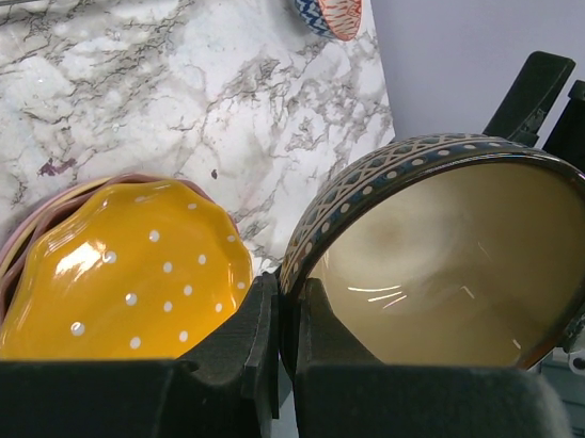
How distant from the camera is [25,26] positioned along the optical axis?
0.274m

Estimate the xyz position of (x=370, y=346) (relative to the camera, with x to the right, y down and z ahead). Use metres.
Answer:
(0.032, 0.052, 0.168)

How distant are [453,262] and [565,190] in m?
0.052

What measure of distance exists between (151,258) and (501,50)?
0.633m

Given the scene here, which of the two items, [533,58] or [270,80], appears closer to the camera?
[533,58]

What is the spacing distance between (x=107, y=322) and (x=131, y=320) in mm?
18

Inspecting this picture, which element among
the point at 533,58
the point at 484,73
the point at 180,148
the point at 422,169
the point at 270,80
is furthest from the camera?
the point at 484,73

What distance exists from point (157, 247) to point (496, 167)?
0.768ft

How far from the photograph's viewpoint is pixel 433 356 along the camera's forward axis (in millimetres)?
168

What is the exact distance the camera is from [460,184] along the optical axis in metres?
0.147

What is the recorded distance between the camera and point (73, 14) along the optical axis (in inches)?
11.75

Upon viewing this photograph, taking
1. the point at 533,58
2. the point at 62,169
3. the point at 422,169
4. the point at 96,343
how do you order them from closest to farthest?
the point at 422,169 → the point at 533,58 → the point at 96,343 → the point at 62,169

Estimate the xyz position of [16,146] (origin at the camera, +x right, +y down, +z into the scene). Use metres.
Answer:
(-0.173, -0.045, 0.270)

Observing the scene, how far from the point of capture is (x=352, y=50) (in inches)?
25.16

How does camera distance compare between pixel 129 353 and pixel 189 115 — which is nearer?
pixel 129 353

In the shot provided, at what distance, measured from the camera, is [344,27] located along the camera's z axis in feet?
1.742

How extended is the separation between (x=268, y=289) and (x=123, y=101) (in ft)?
0.869

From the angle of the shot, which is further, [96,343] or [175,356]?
[175,356]

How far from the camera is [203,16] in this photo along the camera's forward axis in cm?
39.5

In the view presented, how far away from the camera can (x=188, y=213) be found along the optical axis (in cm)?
31.9

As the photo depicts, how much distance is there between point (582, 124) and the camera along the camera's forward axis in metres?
0.214

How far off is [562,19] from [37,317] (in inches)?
28.71

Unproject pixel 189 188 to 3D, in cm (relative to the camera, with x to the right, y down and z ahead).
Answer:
(-7.5, -2.2, 30.8)
